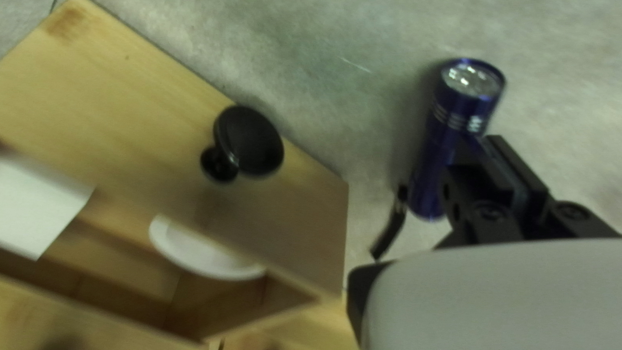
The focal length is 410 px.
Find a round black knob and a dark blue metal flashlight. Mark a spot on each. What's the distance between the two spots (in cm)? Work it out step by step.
Round black knob: at (246, 153), depth ≈ 14.7 cm
Dark blue metal flashlight: at (469, 87), depth ≈ 16.1 cm
Difference in the image plane ≈ 9.0 cm
Depth difference = 16.1 - 14.7 = 1.4 cm
Total distance = sqrt(difference in the image plane^2 + depth difference^2) = sqrt(9.0^2 + 1.4^2) = 9.1 cm
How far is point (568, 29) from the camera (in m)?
0.151
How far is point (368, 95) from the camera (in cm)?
18.6
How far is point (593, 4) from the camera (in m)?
0.144
